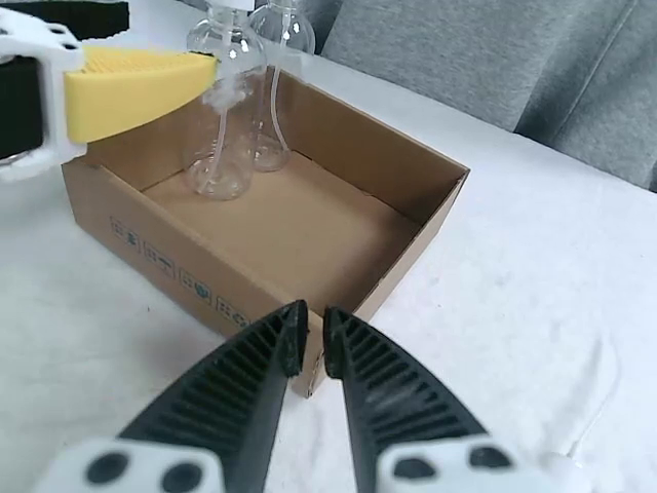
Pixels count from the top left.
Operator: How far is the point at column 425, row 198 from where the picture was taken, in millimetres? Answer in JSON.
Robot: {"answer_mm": 321}
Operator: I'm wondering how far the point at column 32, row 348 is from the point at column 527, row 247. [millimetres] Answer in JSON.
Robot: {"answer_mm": 317}
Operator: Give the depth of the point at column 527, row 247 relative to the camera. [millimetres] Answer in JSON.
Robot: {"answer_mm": 349}
